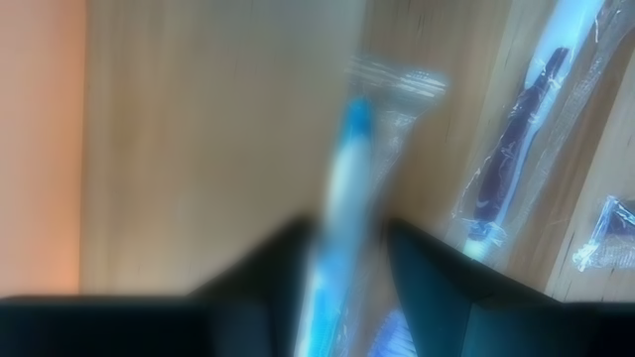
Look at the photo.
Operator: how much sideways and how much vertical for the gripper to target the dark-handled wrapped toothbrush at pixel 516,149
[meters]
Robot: 0.047 metres to the right, 0.033 metres up
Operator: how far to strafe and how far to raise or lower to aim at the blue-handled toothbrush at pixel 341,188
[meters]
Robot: 0.004 metres to the left, 0.021 metres up
